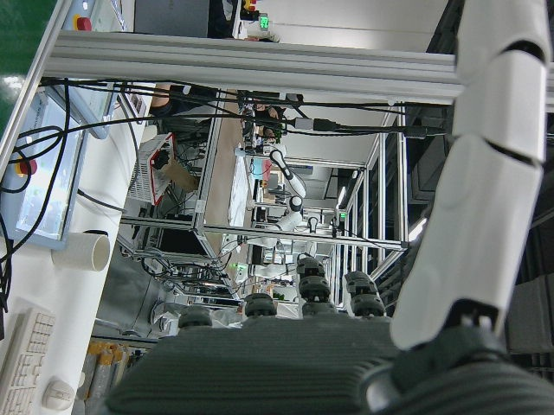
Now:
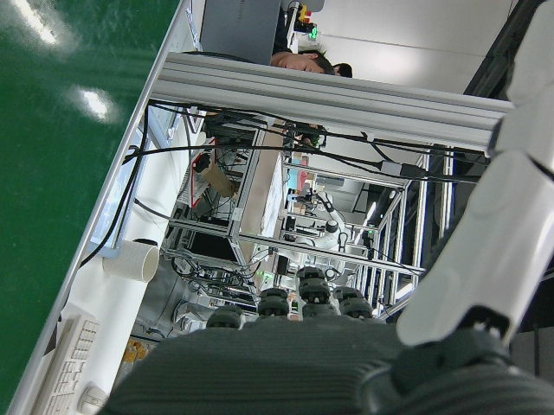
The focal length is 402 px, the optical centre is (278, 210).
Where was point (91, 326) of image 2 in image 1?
[46, 319]
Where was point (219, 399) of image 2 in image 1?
on the gripper
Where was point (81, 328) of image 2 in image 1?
[35, 322]
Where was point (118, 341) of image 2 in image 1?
[79, 334]
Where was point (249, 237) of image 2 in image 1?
[215, 227]
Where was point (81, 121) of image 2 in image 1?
out of view
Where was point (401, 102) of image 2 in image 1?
[305, 60]
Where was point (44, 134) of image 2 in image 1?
out of view
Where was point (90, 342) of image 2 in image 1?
[47, 336]
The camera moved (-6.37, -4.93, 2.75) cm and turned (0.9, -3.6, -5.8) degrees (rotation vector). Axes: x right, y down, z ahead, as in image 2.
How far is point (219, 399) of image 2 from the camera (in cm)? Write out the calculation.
Same point in image 1: it moves with the camera, so can't triangulate
Depth ≈ 8.2 cm
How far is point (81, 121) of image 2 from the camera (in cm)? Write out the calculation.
Same point in image 1: out of view, so can't triangulate
Depth ≈ 26.6 cm
